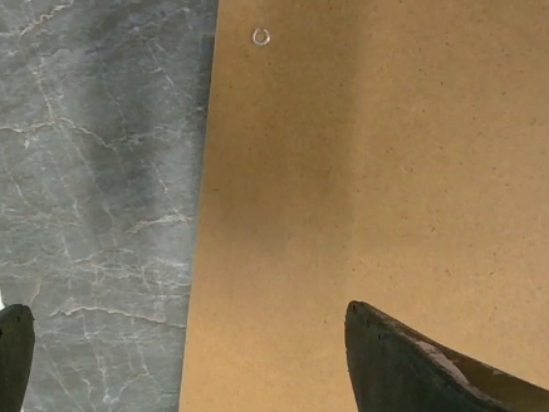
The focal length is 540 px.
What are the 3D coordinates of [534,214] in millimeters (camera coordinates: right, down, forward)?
(73, 3, 167)

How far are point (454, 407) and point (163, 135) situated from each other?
0.12 meters

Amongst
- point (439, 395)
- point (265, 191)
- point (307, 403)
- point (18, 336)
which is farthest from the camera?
point (307, 403)

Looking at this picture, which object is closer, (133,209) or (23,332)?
(23,332)

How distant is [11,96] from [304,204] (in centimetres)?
10.1

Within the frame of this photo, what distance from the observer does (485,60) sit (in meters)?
0.15

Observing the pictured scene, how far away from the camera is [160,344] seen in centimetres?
20.1

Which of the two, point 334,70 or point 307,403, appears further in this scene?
point 307,403

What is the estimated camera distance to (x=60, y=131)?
0.566 ft

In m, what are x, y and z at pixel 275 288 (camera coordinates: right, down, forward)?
(0.000, 0.028, 0.184)

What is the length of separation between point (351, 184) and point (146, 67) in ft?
0.23

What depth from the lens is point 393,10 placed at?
15.0 cm

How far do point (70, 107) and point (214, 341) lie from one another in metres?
0.10

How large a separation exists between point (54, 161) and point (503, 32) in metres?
0.14

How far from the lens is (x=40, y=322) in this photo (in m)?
0.20

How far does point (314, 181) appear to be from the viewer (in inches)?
6.67

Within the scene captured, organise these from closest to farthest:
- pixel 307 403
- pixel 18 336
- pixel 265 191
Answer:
pixel 18 336 → pixel 265 191 → pixel 307 403

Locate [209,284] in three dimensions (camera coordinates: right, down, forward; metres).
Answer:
(-0.023, 0.027, 0.187)

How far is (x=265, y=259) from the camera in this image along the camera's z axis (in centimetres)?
18.1

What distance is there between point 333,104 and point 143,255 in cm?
8.2

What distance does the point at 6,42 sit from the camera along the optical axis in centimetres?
16.3

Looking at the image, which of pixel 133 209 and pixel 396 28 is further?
pixel 133 209

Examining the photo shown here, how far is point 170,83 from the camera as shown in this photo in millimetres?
164
